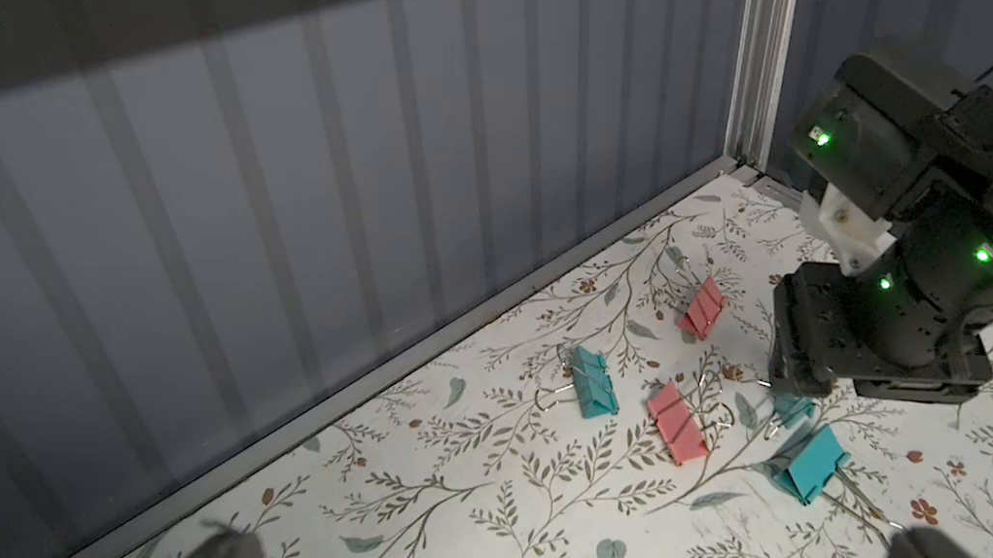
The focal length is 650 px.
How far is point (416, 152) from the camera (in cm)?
48.9
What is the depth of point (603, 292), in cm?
58.9
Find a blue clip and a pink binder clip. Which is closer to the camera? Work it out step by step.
Blue clip: pixel (815, 462), depth ≈ 44.0 cm
Pink binder clip: pixel (705, 307), depth ≈ 55.4 cm
Compare the depths: 44.0 < 55.4
Closer: blue clip
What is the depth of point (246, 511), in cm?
43.1
